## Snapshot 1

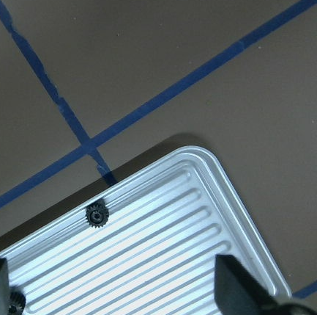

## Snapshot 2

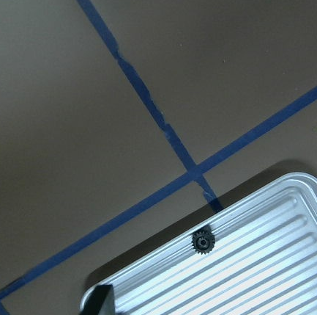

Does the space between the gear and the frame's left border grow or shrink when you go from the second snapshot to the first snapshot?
shrink
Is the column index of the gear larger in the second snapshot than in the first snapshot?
yes
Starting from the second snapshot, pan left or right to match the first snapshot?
right
